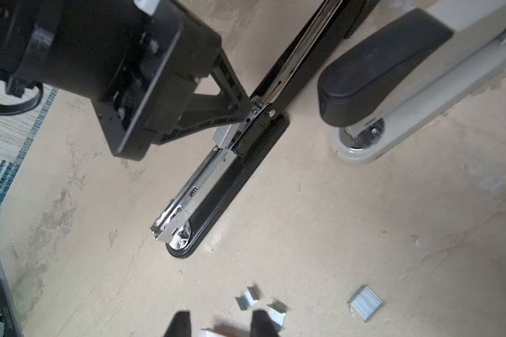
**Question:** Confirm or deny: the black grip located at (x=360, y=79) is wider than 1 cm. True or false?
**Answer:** true

